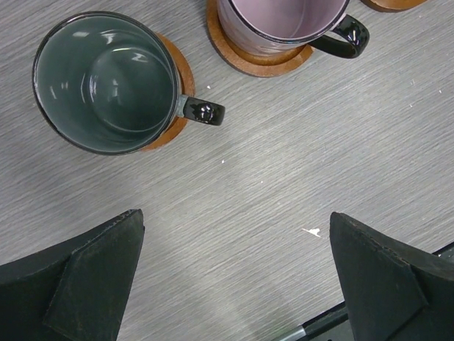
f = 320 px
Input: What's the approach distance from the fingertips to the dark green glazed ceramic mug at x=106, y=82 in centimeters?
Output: 15.9
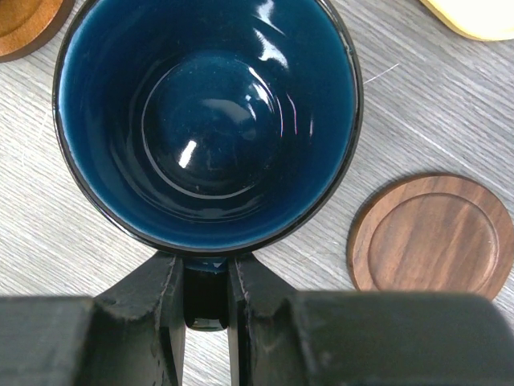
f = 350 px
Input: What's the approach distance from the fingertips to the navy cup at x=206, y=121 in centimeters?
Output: 2.7
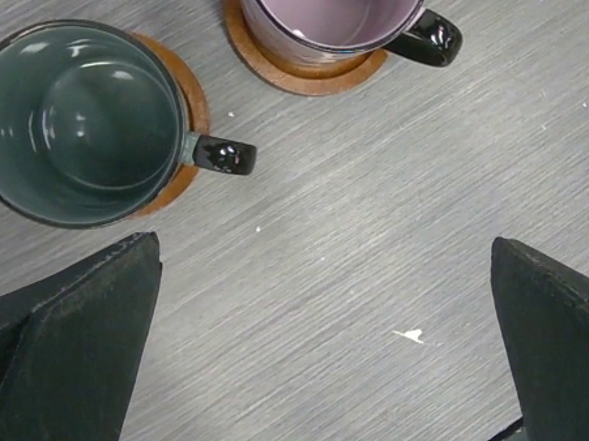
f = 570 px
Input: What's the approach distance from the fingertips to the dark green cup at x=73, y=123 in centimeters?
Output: 14.3
